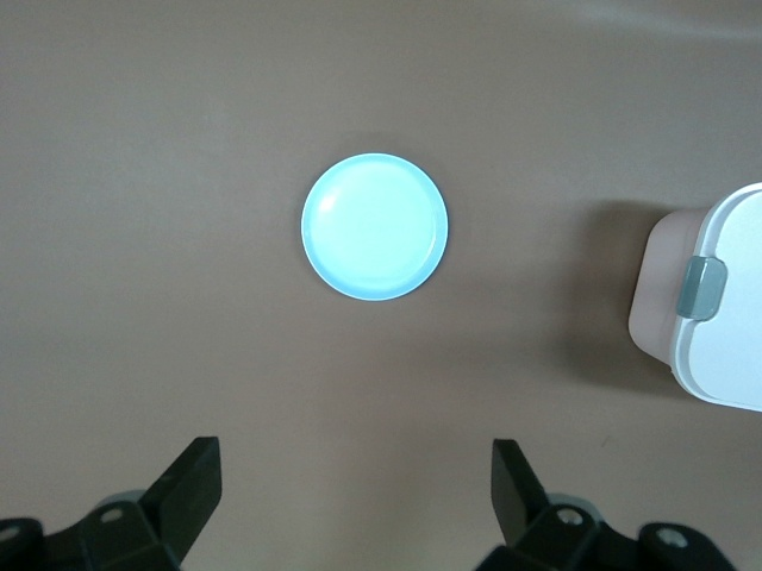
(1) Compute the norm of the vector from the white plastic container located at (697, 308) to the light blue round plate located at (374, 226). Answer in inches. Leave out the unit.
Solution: 14.7
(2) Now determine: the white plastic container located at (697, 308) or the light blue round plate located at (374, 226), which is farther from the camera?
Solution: light blue round plate
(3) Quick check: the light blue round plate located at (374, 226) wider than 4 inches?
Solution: yep
